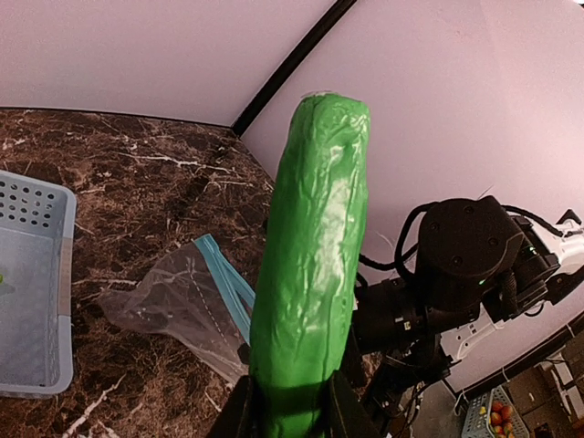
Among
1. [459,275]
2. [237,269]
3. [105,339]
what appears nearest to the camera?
[459,275]

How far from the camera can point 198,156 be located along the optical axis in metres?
0.65

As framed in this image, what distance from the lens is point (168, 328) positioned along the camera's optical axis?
34.7cm

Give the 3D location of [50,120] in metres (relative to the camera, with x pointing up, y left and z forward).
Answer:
(0.170, 0.399, 0.414)

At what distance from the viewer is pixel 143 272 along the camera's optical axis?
1.244 feet

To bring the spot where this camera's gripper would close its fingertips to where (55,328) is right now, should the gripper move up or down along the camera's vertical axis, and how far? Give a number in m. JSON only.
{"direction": "down", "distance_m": 0.038}

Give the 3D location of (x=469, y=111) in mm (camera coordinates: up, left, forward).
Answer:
(251, -430, 609)

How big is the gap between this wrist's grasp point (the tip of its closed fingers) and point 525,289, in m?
0.22

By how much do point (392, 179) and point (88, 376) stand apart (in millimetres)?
717

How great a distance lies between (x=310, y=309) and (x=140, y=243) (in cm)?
38.4

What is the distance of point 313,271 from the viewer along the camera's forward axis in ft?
0.27

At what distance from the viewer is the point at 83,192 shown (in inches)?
15.20

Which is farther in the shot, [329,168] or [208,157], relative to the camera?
[208,157]

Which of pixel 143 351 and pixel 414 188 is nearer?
pixel 143 351

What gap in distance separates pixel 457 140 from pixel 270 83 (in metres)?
0.53

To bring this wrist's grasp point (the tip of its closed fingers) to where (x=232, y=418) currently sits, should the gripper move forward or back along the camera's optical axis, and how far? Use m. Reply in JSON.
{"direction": "back", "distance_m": 0.027}

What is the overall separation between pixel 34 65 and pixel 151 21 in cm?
22.8

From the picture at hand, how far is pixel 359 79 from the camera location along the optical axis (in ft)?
2.42

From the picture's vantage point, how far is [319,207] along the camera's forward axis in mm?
84

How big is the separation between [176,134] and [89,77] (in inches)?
9.28

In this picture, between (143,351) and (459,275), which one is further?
(143,351)

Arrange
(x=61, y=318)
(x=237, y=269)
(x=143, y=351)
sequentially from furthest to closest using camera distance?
(x=237, y=269) > (x=143, y=351) > (x=61, y=318)

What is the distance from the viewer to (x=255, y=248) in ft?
1.88

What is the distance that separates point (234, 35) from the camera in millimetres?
622

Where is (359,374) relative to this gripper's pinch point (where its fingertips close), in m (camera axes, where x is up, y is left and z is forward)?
(-0.059, -0.053, 0.114)

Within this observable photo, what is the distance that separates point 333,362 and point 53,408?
28.6 cm

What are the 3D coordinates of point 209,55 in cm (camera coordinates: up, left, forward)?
(37.2, 16.8, 62.6)
